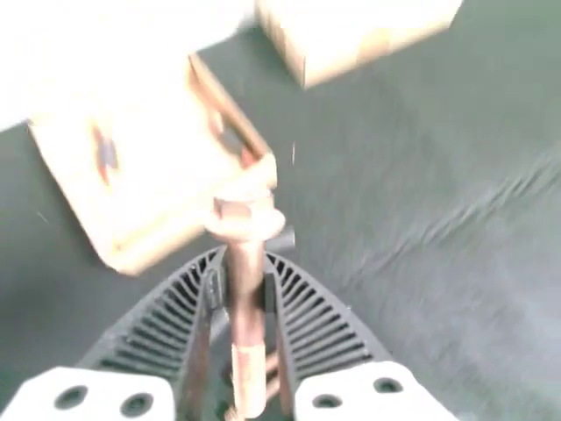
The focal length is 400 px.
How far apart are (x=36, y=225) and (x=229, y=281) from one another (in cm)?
32.7

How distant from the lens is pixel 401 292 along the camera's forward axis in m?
0.34

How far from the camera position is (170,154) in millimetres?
410

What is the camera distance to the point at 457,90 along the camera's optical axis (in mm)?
418

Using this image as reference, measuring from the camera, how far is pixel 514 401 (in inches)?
12.38

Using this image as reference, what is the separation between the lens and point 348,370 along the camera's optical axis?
0.08m

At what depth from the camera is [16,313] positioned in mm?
346

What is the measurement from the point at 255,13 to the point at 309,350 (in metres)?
0.46

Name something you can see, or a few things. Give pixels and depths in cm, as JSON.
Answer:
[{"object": "bolt", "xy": [244, 307], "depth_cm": 12.6}]

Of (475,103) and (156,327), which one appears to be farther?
(475,103)

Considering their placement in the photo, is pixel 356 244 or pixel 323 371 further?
pixel 356 244

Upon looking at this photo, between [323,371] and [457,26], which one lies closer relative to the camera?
[323,371]

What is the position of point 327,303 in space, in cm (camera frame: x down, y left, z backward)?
(2.5, -1.4, -10.1)

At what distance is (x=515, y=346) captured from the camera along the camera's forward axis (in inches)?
12.93

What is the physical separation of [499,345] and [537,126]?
0.726 feet

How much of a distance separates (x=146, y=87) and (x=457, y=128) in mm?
329

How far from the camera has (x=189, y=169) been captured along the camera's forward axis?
40.4 centimetres

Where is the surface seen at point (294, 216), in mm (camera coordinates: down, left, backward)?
(10, -20, -377)
